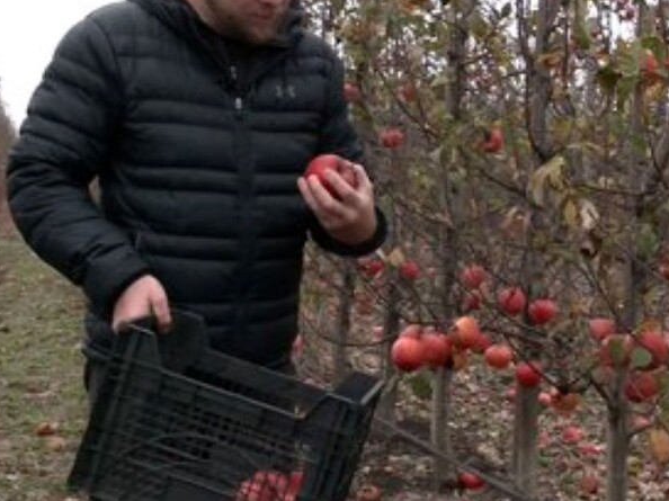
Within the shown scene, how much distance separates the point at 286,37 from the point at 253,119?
0.68ft

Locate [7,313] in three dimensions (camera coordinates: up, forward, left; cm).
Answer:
(-70, 1382, 355)

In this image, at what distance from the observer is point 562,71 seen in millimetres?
4025

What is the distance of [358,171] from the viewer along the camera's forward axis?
2584mm

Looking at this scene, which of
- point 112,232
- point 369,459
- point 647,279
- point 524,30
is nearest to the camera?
point 112,232

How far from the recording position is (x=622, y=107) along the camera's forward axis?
123 inches

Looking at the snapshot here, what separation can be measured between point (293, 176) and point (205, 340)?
45 centimetres

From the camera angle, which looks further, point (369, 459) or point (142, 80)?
point (369, 459)

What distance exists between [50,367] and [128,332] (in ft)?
25.1

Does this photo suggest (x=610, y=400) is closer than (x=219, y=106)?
No

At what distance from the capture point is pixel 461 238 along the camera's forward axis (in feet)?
15.4

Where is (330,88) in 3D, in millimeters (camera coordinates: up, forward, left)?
(371, 2813, 7)

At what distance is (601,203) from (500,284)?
0.48 meters

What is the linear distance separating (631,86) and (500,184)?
1.53m

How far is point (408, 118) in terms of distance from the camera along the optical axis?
5480mm

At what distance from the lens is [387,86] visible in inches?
202

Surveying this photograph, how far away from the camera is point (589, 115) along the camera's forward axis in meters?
4.11

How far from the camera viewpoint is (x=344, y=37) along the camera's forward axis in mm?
5386

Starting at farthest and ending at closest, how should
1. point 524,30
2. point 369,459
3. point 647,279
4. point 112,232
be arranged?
point 369,459, point 524,30, point 647,279, point 112,232

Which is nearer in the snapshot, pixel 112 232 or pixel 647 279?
pixel 112 232

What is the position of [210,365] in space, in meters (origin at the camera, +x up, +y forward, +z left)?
(-0.23, 2.49, 0.25)

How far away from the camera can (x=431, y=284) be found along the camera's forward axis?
18.2 feet

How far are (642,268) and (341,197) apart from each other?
1.23 metres
